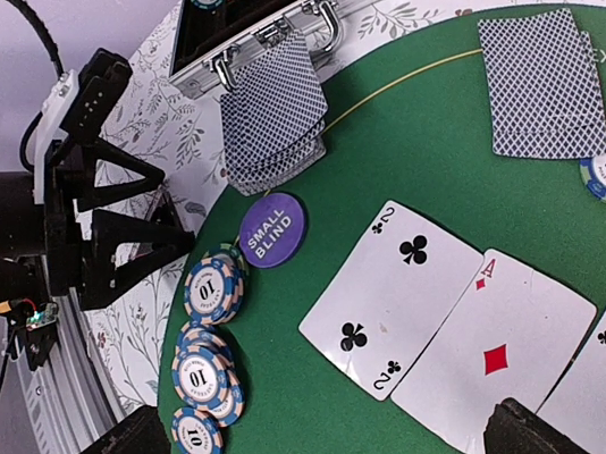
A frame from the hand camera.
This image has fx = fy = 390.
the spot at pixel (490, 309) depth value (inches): 6
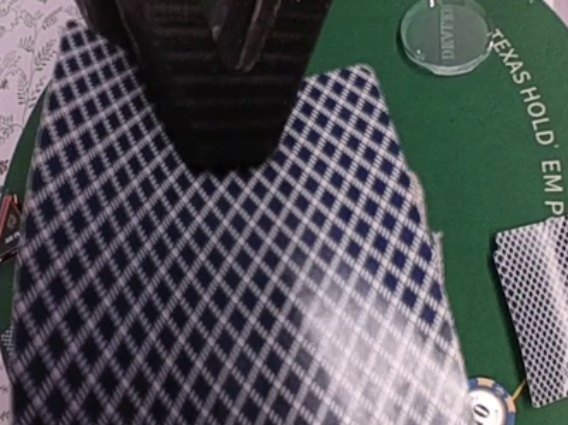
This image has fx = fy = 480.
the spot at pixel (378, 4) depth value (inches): 12
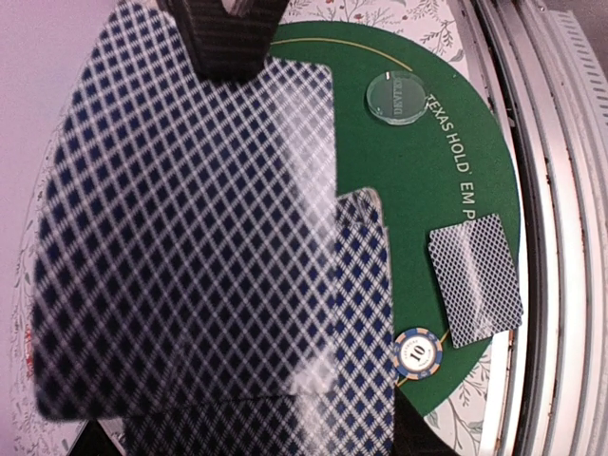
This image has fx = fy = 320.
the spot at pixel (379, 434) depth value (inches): 2
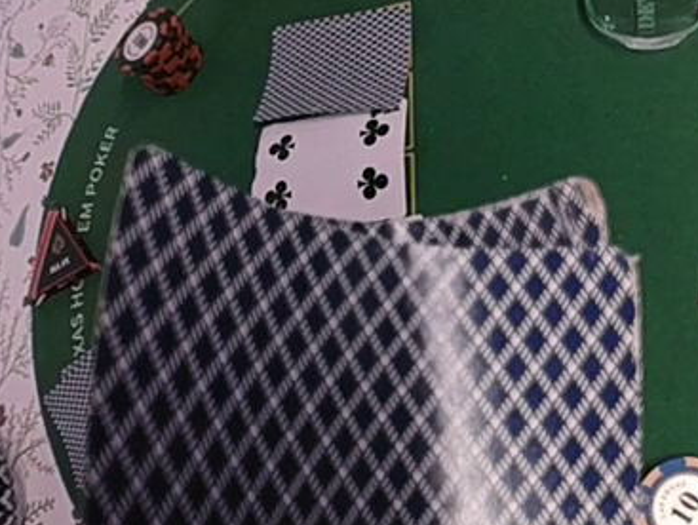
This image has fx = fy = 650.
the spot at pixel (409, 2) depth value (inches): 13
